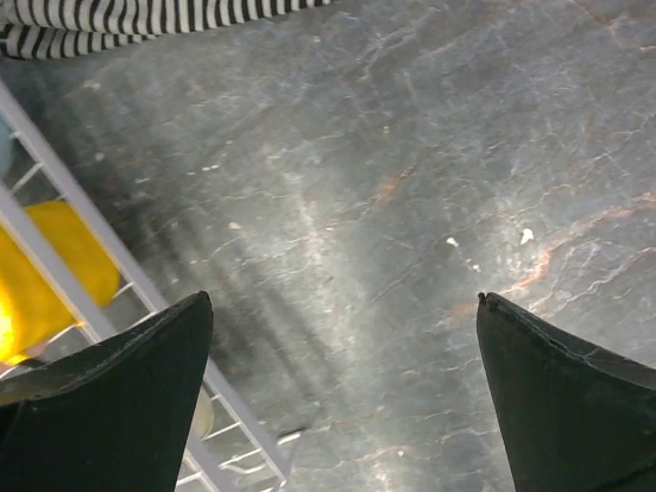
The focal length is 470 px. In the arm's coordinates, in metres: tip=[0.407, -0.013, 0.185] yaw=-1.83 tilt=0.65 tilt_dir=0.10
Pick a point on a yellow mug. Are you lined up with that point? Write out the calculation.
Yellow mug: pixel (27, 291)
Where the gripper would land, going straight down: (410, 210)
Gap right in the image ≈ -0.204 m
Gap up in the image ≈ -0.037 m
Image right, in the arm's axes = (cos(yaw), sin(yaw)) = (cos(-1.83), sin(-1.83)) = (-0.256, -0.967)
Image up, in the arm's axes = (-sin(yaw), cos(yaw)) = (0.967, -0.256)
Move = gap right * image right + gap up * image up = -0.204 * (-0.256, -0.967) + (-0.037) * (0.967, -0.256) = (0.016, 0.207) m
Target = tip + move = (0.407, -0.013) + (0.016, 0.207) = (0.423, 0.194) m
Distance to move = sqrt(0.016^2 + 0.207^2) = 0.208 m
Lined up (within 0.02 m)? 0.208 >= 0.02, so no
